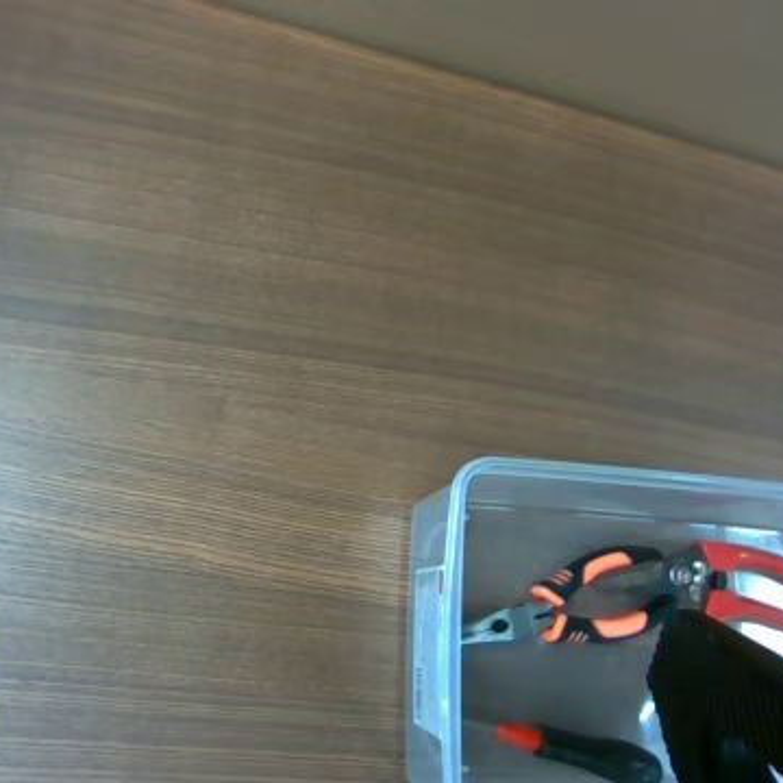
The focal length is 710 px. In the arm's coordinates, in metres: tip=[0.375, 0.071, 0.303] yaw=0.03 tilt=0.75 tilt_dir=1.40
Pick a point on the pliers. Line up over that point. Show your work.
Pliers: pixel (679, 579)
Where the gripper would land: (219, 602)
Error right in the picture ≈ 0.281 m
Error up in the picture ≈ 0.016 m
Picture right, in the arm's axes = (cos(yaw), sin(yaw)) = (cos(0.03), sin(0.03)) = (1.000, 0.030)
Picture up, in the arm's axes = (-sin(yaw), cos(yaw)) = (-0.030, 1.000)
Move = error right × picture right + error up × picture up = 0.281 × (1.000, 0.030) + 0.016 × (-0.030, 1.000) = (0.281, 0.024) m
Target = tip + move = (0.375, 0.071) + (0.281, 0.024) = (0.656, 0.095) m
Distance to move = √(0.281² + 0.024²) = 0.282 m
Lined up before the move (within 0.02 m)? 0.282 ≥ 0.02, so no
